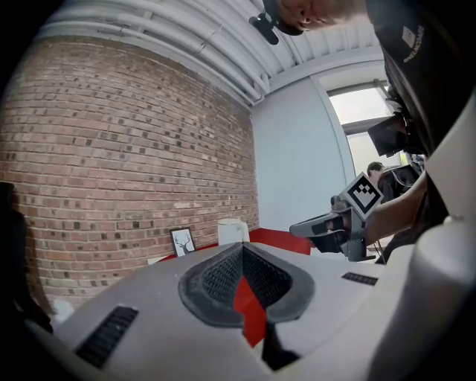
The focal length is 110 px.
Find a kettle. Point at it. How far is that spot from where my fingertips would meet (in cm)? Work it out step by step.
Where the fingertips would meet: at (247, 239), depth: about 11.0 cm
Kettle: at (232, 232), depth: about 55.2 cm
Ahead = object depth - fingertip depth = 55.2 - 11.0 = 44.2 cm
Right of the fingertips: about -4.8 cm
Down from the fingertips: about 17.4 cm
Straight-line distance = sqrt(ahead^2 + right^2 + down^2) = sqrt(44.2^2 + (-4.8)^2 + 17.4^2) = 47.7 cm
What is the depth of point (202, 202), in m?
0.889
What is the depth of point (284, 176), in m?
1.279
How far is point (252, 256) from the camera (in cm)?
8.9
